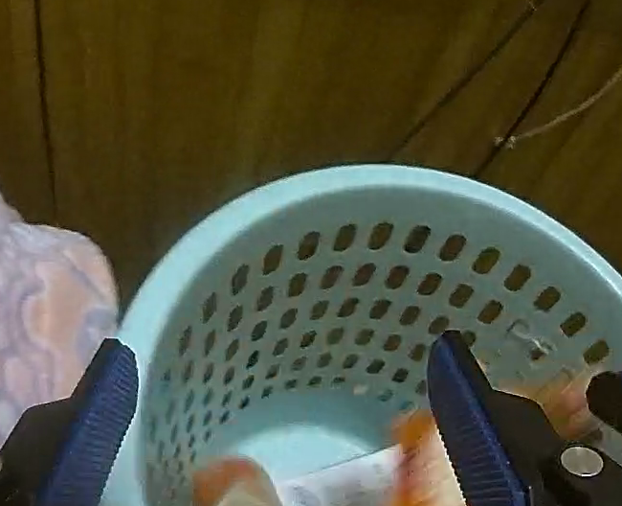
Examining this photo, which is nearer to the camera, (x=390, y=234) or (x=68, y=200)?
(x=390, y=234)

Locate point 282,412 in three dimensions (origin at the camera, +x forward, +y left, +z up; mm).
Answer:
(419, 20, -116)

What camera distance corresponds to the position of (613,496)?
6.9 cm

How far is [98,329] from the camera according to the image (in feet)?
0.606

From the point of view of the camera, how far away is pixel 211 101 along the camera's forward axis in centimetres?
40.1

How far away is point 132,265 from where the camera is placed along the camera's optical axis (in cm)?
54.2

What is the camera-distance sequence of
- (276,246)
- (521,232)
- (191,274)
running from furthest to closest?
(521,232)
(276,246)
(191,274)

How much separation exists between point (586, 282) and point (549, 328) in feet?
0.126

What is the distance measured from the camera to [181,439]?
0.973 ft

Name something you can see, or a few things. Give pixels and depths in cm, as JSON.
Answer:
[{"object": "blue basket", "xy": [380, 218], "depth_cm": 29.4}]

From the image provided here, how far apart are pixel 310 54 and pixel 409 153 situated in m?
0.144

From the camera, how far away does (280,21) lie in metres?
0.358

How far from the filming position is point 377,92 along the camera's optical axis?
1.399 ft

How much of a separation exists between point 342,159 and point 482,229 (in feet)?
0.670

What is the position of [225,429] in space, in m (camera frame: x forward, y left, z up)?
(0.387, 0.057, -0.121)

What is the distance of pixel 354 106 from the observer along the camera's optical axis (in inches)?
17.09

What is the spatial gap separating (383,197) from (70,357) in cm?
16.9

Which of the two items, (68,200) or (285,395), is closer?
(285,395)
